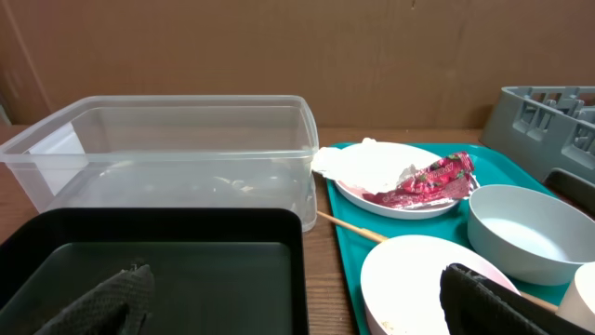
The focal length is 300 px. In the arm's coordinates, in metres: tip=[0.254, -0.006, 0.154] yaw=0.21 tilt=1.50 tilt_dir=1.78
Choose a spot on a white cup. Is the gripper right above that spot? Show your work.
White cup: pixel (577, 305)
Where the gripper would land: below the image
Gap right in the image ≈ 0.172 m
Gap up in the image ≈ 0.050 m
Image right, in the arm's axes = (cos(yaw), sin(yaw)) = (cos(0.21), sin(0.21)) = (0.978, 0.208)
Image up, in the arm's axes = (-sin(yaw), cos(yaw)) = (-0.208, 0.978)
Move = gap right · image right + gap up · image up = 0.172 · (0.978, 0.208) + 0.050 · (-0.208, 0.978) = (0.158, 0.085) m
New position = tip + move = (0.254, -0.006) + (0.158, 0.085) = (0.412, 0.079) m
Length of the move = √(0.158² + 0.085²) = 0.179 m
Lined up (within 0.02 m)? 0.179 ≥ 0.02, so no
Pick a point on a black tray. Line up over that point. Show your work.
Black tray: pixel (221, 254)
Where the gripper would land: below the image
Gap right in the image ≈ -0.074 m
Gap up in the image ≈ 0.162 m
Image right, in the arm's axes = (cos(yaw), sin(yaw)) = (cos(0.21), sin(0.21)) = (0.978, 0.208)
Image up, in the arm's axes = (-sin(yaw), cos(yaw)) = (-0.208, 0.978)
Move = gap right · image right + gap up · image up = -0.074 · (0.978, 0.208) + 0.162 · (-0.208, 0.978) = (-0.106, 0.143) m
New position = tip + move = (0.254, -0.006) + (-0.106, 0.143) = (0.148, 0.137) m
Length of the move = √((-0.106)² + 0.143²) = 0.178 m
Lined up before the move (within 0.02 m)? 0.178 ≥ 0.02, so no
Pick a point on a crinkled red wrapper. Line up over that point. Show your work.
Crinkled red wrapper: pixel (441, 181)
Where the gripper would land: below the image
Gap right in the image ≈ 0.179 m
Gap up in the image ≈ 0.246 m
Image right, in the arm's axes = (cos(yaw), sin(yaw)) = (cos(0.21), sin(0.21)) = (0.978, 0.208)
Image up, in the arm's axes = (-sin(yaw), cos(yaw)) = (-0.208, 0.978)
Move = gap right · image right + gap up · image up = 0.179 · (0.978, 0.208) + 0.246 · (-0.208, 0.978) = (0.124, 0.278) m
New position = tip + move = (0.254, -0.006) + (0.124, 0.278) = (0.378, 0.272) m
Length of the move = √(0.124² + 0.278²) = 0.304 m
Lined up before the move (within 0.02 m)? 0.304 ≥ 0.02, so no
